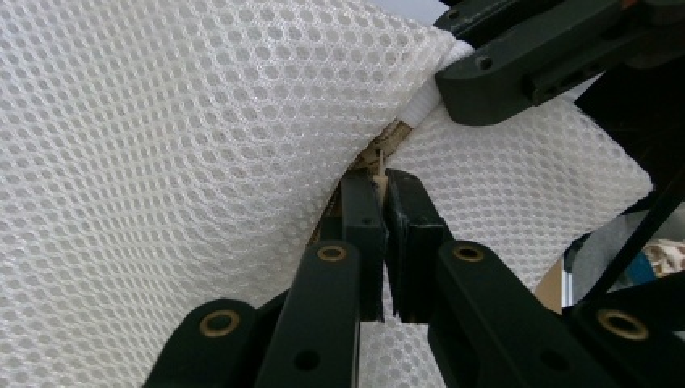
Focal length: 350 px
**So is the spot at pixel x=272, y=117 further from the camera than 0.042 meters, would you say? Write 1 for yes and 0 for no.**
1

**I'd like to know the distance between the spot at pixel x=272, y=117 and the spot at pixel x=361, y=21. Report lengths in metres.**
about 0.033 meters

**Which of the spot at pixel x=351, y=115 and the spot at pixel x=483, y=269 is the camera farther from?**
the spot at pixel x=351, y=115

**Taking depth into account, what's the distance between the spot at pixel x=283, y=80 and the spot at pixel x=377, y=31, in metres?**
about 0.027 meters

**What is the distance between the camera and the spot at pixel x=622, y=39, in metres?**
about 0.079 meters

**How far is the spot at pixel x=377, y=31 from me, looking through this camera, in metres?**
about 0.089 meters

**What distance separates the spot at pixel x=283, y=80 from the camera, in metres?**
about 0.091 meters

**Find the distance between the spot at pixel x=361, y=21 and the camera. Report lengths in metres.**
about 0.089 meters

